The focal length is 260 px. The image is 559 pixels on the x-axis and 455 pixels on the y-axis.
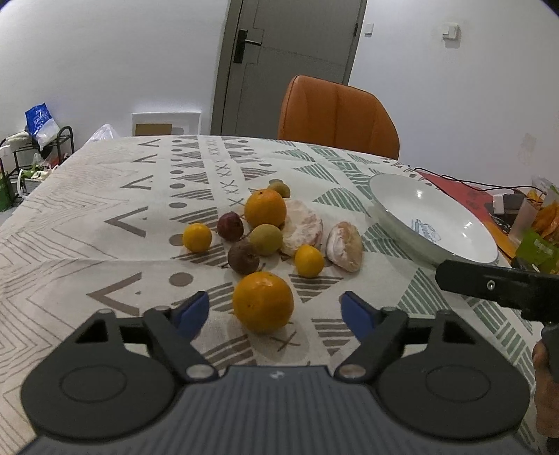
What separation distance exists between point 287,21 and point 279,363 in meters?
1.792

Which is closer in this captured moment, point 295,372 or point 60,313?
point 295,372

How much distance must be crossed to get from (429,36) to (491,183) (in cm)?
78.9

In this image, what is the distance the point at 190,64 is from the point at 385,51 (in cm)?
118.0

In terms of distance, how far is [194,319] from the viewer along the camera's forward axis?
117mm

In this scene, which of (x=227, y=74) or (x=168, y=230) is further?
(x=227, y=74)

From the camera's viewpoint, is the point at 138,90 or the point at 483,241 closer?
the point at 483,241

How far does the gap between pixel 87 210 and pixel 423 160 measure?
1277mm

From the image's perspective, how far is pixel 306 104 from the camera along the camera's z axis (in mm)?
706

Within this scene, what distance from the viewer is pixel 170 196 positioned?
269mm

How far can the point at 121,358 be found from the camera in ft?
0.187

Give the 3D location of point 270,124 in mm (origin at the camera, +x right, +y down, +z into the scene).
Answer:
(-41, -735, 1654)

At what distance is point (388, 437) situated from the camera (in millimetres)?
36

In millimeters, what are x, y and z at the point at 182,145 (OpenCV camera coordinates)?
(-163, -153, 413)

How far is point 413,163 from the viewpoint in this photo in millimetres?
1130

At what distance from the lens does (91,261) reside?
0.173 m

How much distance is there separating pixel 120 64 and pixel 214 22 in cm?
63.6

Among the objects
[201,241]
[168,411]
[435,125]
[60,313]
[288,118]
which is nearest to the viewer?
[168,411]

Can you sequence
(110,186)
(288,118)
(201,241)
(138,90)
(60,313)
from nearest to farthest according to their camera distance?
(60,313) → (201,241) → (110,186) → (288,118) → (138,90)

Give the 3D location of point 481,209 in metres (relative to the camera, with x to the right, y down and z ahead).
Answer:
(0.519, -0.060, 0.508)

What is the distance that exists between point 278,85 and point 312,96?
957 millimetres

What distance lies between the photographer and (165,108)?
1406 millimetres

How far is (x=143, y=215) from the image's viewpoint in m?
0.229
